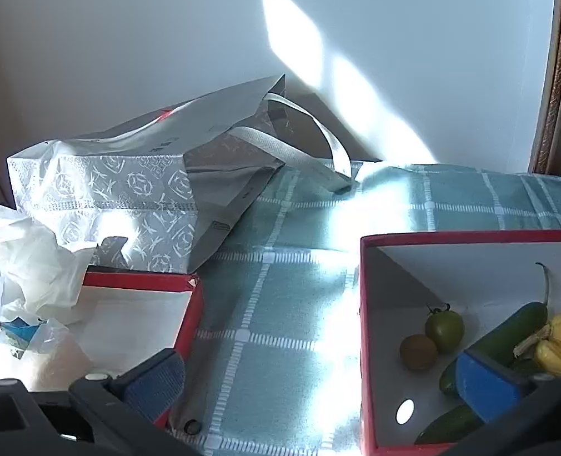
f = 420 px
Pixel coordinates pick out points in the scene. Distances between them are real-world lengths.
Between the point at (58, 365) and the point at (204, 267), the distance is 7.6 in.
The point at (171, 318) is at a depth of 15.4 in.
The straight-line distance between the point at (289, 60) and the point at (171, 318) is 18.7 in.
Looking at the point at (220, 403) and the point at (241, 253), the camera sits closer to the point at (220, 403).
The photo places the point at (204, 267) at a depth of 17.8 in.
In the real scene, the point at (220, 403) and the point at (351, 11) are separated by 22.8 in, point to point.
